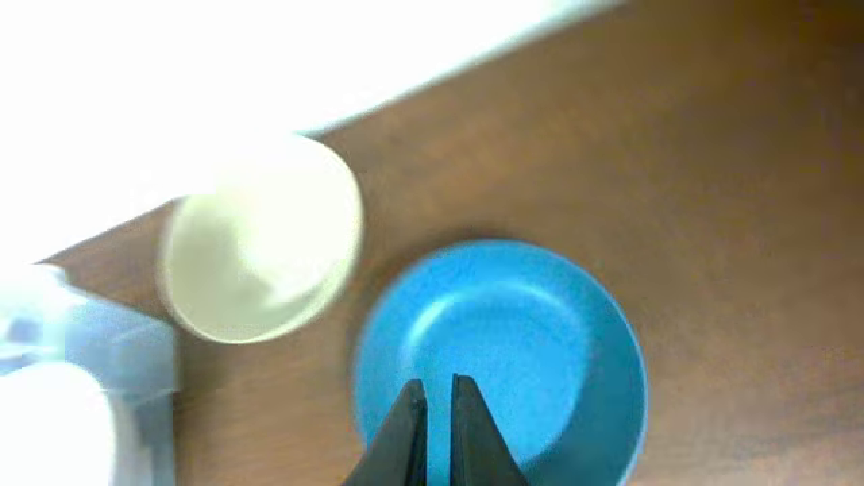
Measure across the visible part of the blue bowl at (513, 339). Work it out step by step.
True size ≈ 20.7 cm
Opposite edges: (357, 363), (643, 363)
Apparent size = 643 - 357 = 286 px
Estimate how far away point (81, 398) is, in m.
0.312
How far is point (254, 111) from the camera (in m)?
0.439
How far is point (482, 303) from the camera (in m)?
0.366
